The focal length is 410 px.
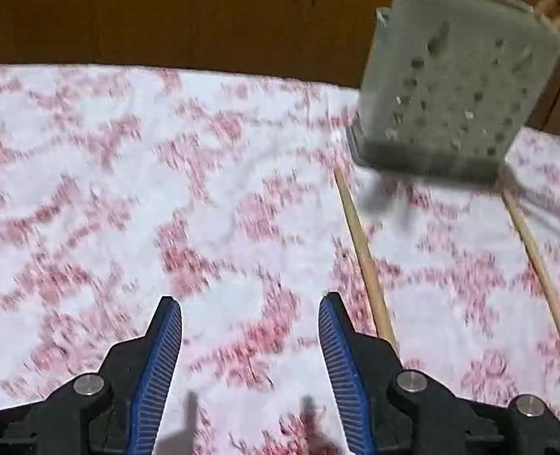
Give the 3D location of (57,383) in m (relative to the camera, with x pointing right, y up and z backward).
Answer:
(-0.097, -0.072, -0.153)

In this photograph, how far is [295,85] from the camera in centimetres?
38.0

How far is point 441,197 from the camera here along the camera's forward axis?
0.960ft

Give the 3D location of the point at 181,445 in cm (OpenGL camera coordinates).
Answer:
(-3.9, -9.1, -14.8)

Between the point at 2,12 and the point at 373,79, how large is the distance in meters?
1.611

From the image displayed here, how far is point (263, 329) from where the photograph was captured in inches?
7.65

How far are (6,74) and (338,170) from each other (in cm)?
35.2

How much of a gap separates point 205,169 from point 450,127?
0.180 meters

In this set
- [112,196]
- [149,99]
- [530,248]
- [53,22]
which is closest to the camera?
[112,196]

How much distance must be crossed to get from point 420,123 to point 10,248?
11.05 inches

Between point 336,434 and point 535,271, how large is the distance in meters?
0.191

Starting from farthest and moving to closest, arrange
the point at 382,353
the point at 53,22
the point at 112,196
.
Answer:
the point at 53,22 → the point at 112,196 → the point at 382,353

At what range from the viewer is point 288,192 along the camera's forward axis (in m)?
0.268

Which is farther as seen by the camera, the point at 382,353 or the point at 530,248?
the point at 530,248

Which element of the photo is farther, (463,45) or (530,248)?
(530,248)

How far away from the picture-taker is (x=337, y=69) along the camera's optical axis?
141.7 cm

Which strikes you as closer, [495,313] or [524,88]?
[495,313]

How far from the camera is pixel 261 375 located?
0.177 m

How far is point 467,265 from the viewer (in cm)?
24.5

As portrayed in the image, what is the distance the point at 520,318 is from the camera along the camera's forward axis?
218 millimetres

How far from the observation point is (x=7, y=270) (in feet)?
0.611

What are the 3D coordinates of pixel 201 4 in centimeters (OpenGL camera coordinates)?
(-25.8, 76.0, -122.7)

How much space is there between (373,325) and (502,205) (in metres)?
0.178
